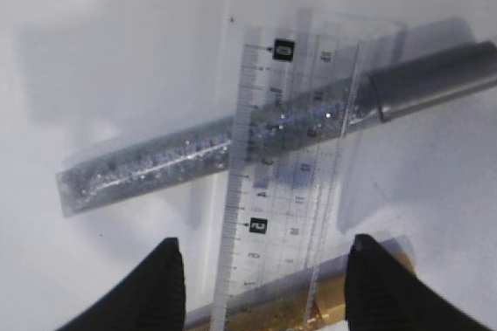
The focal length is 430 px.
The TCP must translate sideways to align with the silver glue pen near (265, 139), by 0.1 centimetres right.
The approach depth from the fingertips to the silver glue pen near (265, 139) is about 1.0 centimetres.
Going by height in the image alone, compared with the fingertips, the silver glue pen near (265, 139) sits higher.
